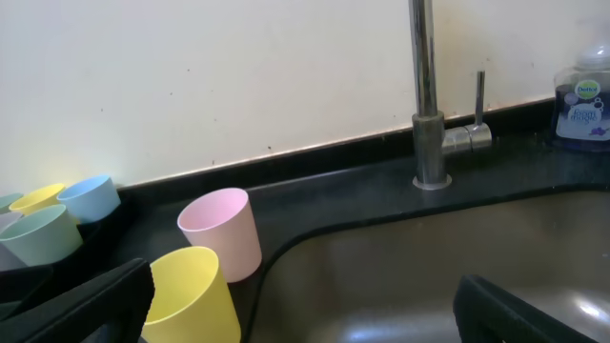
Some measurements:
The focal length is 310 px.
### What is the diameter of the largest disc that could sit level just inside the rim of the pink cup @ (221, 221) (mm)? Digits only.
68

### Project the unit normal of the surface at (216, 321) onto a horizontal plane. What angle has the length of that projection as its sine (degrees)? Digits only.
88

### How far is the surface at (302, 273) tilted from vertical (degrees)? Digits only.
9

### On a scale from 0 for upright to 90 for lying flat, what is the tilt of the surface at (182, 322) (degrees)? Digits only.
0

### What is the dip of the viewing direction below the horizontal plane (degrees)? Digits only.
27

